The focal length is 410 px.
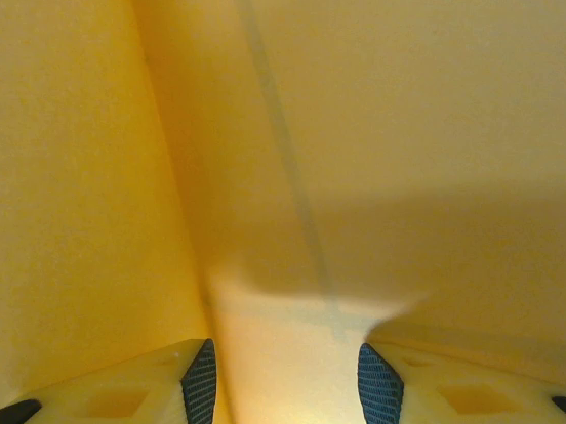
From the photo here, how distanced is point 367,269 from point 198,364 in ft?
0.125

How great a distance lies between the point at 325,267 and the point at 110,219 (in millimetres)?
47

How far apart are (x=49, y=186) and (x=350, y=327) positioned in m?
0.067

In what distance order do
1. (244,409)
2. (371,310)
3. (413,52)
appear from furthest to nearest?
(244,409) → (371,310) → (413,52)

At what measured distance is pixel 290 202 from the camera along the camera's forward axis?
86 mm

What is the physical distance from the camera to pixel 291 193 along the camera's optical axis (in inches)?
3.37

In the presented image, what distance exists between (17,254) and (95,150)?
0.025 metres

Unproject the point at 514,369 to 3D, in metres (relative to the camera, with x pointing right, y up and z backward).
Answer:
(0.041, -0.028, -0.072)

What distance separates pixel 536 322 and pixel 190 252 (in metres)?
0.077

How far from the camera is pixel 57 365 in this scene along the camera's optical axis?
7.8cm

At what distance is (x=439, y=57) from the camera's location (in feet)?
0.203

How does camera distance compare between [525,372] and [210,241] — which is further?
[210,241]

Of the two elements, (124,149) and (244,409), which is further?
(244,409)

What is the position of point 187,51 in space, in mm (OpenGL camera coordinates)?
(-21, 35, -87)

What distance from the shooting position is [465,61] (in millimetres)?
60

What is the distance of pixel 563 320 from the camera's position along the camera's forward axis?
6.5cm

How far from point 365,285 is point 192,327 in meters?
0.049

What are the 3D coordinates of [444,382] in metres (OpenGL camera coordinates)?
(0.028, -0.029, -0.069)

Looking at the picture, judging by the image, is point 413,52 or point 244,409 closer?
point 413,52

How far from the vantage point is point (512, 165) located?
0.062 metres

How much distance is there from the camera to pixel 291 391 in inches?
4.13

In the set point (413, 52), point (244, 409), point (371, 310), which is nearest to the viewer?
point (413, 52)

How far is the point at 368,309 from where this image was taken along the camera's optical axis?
0.084 metres
